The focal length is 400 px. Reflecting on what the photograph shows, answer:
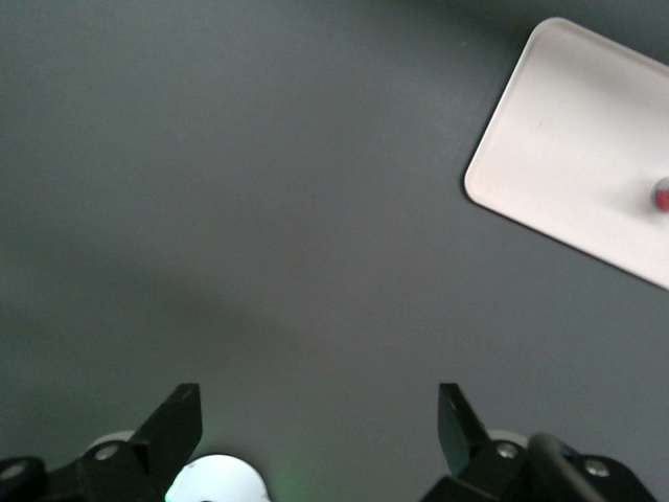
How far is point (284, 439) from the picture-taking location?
2.051ft

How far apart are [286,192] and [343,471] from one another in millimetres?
442

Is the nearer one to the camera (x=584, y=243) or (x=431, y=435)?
(x=584, y=243)

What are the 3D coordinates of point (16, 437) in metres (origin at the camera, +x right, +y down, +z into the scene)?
(-0.509, 0.293, 0.630)

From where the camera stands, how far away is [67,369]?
61.1 centimetres

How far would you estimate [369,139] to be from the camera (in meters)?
0.55

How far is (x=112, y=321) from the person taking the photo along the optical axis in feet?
1.96

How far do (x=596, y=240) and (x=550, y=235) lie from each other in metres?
0.07

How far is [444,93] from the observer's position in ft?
1.77

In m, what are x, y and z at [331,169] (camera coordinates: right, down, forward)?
(-0.010, -0.113, 0.560)

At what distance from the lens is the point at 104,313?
0.60 m

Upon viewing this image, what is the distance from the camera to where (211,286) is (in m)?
0.59

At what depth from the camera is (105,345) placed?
1.984 ft

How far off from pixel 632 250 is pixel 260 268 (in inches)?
21.01

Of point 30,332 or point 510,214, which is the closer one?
point 510,214

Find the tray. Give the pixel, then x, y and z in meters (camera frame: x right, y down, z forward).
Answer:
(564,157), at (0.311, -0.130, 0.552)

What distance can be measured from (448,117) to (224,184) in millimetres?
323

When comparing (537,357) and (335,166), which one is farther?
(537,357)
